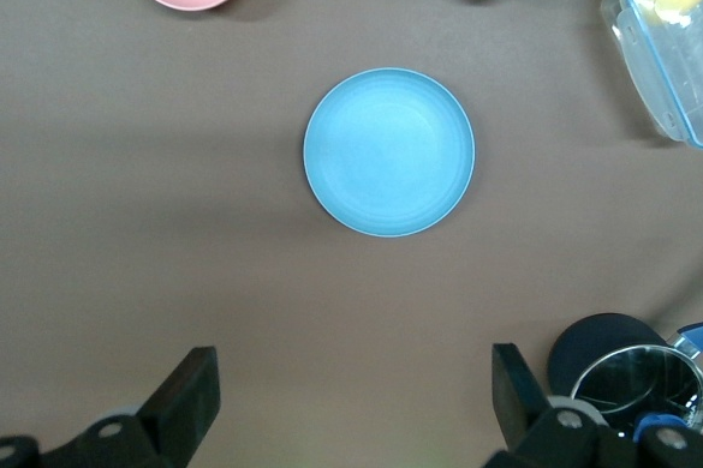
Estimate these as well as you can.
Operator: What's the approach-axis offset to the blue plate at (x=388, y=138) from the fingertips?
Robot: The fingertips would come level with the blue plate at (x=388, y=138) after a forward move of 15.9 in.
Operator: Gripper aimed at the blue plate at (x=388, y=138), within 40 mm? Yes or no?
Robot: no
